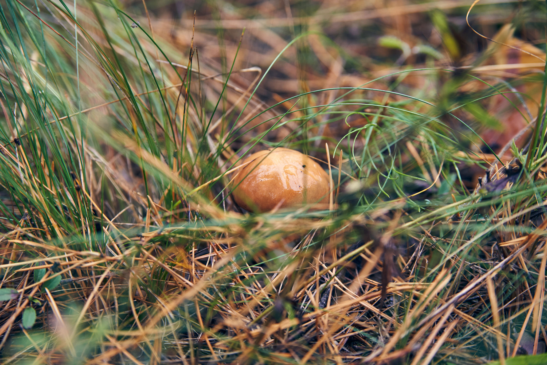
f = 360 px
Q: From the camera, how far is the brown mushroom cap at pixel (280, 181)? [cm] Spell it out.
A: Twenty-one centimetres
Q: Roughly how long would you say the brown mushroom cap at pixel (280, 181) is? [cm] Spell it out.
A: Six centimetres
